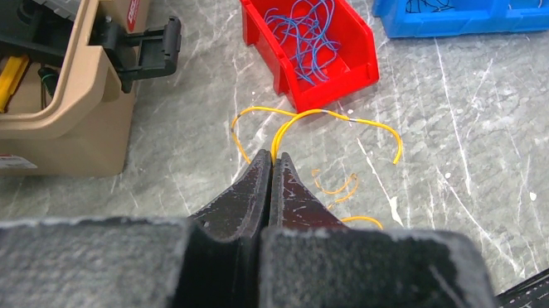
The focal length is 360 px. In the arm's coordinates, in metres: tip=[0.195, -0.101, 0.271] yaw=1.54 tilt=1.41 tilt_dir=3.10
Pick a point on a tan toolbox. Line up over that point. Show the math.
Tan toolbox: pixel (65, 149)
Where the gripper would land: (259, 255)
Error right in the picture ≈ -0.176 m
Error up in the picture ≈ 0.070 m
Picture right, in the arm's axes = (cos(yaw), sin(yaw)) = (cos(1.54), sin(1.54)) = (0.031, 1.000)
Picture up, in the arm's axes = (-sin(yaw), cos(yaw)) = (-1.000, 0.031)
Move = error right × picture right + error up × picture up = -0.176 × (0.031, 1.000) + 0.070 × (-1.000, 0.031) = (-0.075, -0.174) m
Target = tip + move = (0.195, -0.101) + (-0.075, -0.174) = (0.120, -0.275) m
Distance to move = √((-0.075)² + (-0.174)²) = 0.189 m
Lined up already (within 0.02 m)? 0.189 ≥ 0.02, so no
